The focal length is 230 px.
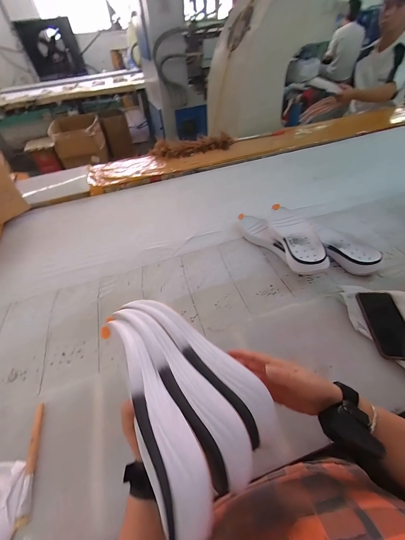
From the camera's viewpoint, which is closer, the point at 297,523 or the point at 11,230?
the point at 297,523

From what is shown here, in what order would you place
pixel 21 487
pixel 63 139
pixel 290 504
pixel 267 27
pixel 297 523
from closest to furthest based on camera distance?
pixel 297 523, pixel 290 504, pixel 21 487, pixel 267 27, pixel 63 139

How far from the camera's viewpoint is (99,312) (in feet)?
2.07

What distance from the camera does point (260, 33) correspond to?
1.00 meters

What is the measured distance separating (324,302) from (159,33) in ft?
7.10

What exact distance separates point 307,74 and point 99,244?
50.07 inches

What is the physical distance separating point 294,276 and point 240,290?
0.530 ft

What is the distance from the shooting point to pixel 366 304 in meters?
0.55

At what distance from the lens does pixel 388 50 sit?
1.11m

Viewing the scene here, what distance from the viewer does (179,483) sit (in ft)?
0.68

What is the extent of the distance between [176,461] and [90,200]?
1.04 m

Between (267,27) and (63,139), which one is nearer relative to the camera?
(267,27)

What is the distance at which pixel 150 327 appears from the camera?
334mm

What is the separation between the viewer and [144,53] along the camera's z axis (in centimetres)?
186.8

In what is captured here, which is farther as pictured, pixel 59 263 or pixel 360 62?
pixel 360 62

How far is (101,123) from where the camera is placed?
235.2cm

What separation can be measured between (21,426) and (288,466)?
494 mm

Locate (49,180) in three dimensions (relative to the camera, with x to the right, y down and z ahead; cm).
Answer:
(-72.7, -42.6, 110.3)

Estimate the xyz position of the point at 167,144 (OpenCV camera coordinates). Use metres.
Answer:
(-0.173, -0.613, 1.132)

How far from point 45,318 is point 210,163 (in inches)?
37.42

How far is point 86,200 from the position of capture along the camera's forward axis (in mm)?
1007

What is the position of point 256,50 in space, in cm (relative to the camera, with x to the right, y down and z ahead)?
(24.1, -97.5, 103.0)

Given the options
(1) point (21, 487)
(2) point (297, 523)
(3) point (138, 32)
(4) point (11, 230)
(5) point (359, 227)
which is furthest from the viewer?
(3) point (138, 32)
